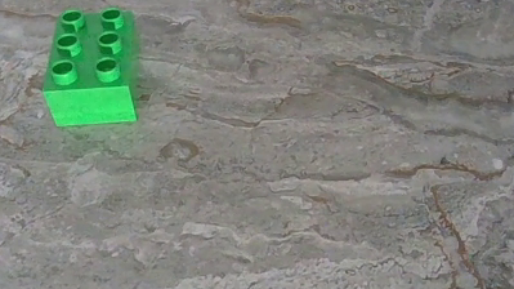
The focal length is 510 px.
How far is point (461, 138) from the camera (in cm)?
20.5
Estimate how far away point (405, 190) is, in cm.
18.7
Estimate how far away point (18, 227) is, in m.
0.17
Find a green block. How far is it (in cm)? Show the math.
Position in the image: (89, 87)
Edge pixels: (48, 67), (135, 67)
Span in the image = 135 - 48 = 87 px
Actual span: about 3.2 cm
Distance = focal length * actual span / span in the image = 510 * 3.2 / 87 = 18.8 cm
